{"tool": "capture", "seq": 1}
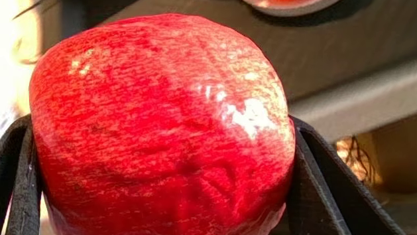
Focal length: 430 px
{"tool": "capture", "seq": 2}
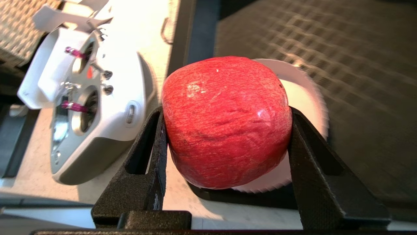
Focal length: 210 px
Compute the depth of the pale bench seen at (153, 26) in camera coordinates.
about 34.2 cm
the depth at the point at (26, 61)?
about 53.6 cm
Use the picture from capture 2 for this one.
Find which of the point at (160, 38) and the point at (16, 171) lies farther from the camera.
the point at (16, 171)
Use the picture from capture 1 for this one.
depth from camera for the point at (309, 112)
about 32.4 cm
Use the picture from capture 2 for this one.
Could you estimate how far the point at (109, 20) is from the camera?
about 42.3 cm
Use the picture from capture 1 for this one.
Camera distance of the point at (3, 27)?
about 53.9 cm
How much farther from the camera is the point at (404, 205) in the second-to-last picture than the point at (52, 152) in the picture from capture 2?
55.8 cm
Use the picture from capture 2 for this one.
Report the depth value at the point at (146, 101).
about 27.7 cm
